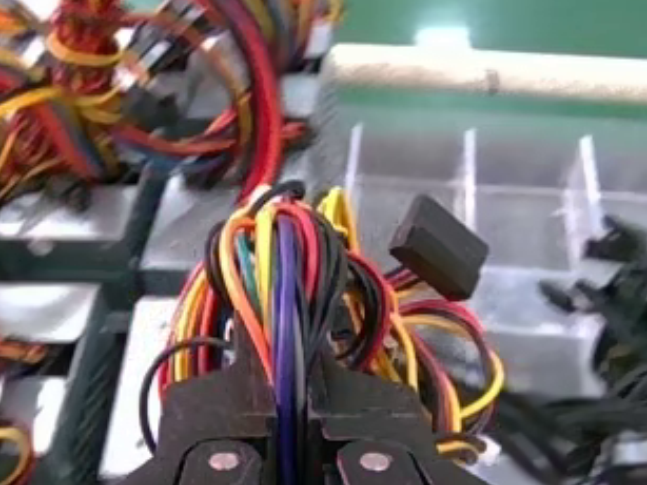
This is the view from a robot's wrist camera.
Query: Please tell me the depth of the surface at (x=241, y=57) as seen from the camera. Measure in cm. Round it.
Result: 37 cm, roughly.
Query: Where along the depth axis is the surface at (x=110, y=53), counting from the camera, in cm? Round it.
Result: Its depth is about 39 cm.
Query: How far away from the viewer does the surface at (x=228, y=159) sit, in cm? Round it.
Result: I'd estimate 42 cm.
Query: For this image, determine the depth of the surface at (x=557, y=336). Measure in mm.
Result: Estimated at 507 mm.
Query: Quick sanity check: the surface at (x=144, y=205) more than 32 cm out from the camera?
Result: Yep.
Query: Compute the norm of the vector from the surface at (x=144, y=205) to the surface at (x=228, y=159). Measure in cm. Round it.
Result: Roughly 4 cm.
